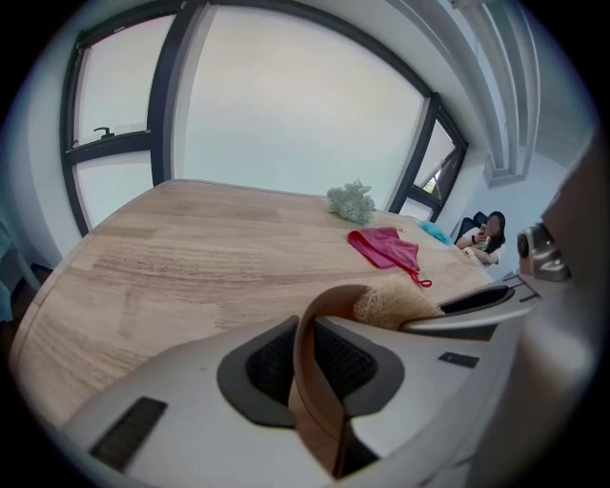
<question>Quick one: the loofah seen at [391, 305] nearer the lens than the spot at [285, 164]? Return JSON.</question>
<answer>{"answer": true}</answer>
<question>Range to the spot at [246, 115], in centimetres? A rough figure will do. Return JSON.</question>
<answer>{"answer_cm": 55}</answer>
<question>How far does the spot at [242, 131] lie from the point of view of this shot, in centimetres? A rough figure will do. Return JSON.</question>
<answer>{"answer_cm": 59}</answer>
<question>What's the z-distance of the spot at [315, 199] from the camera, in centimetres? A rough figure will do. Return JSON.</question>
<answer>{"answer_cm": 50}</answer>
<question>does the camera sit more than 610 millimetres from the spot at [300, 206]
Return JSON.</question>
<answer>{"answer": false}</answer>
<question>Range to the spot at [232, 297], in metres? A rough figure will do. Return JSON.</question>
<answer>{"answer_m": 0.13}</answer>
